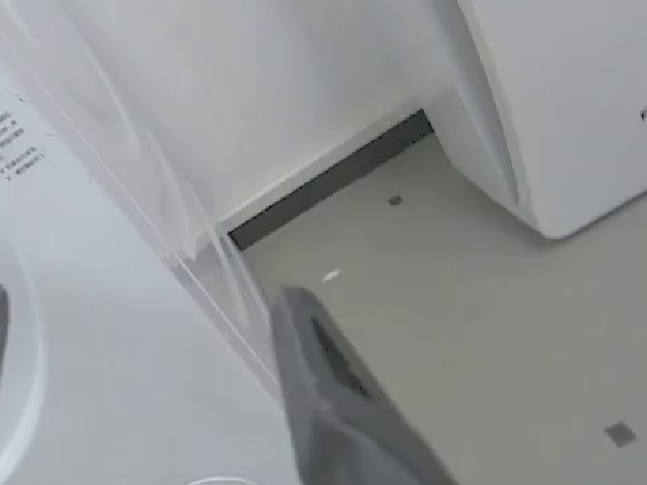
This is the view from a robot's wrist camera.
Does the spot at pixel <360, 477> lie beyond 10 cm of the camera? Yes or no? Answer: No
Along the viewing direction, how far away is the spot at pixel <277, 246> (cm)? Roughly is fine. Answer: 103 cm
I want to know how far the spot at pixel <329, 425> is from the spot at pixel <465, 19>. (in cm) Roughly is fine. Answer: 63 cm
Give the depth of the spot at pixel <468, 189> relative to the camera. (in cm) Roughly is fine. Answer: 93 cm
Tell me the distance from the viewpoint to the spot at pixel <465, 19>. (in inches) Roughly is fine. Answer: 26 in
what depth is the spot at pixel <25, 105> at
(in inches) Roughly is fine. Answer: 15 in
